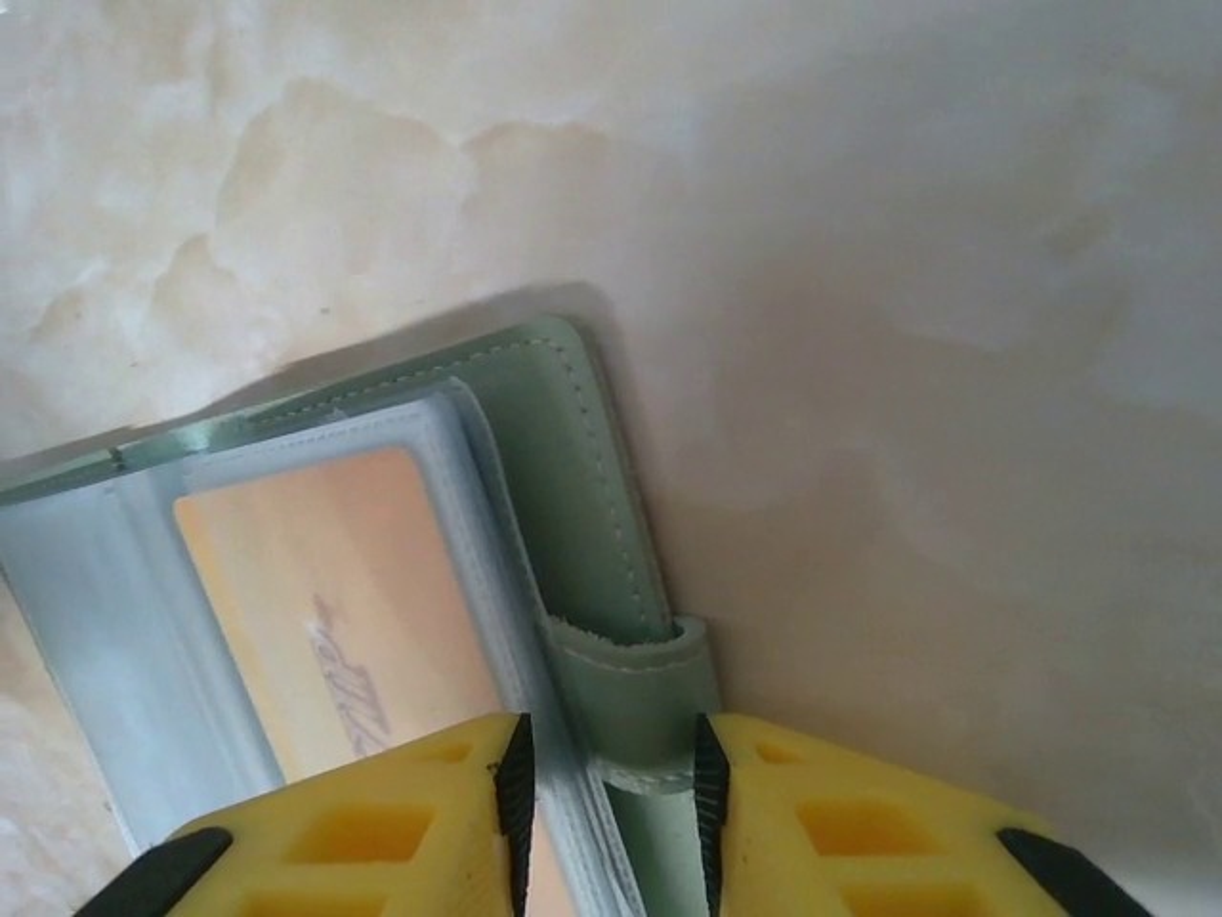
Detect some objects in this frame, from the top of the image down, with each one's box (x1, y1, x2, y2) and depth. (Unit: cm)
1. green leather card holder: [0, 317, 720, 913], 9.3 cm
2. orange card: [174, 447, 573, 915], 11.2 cm

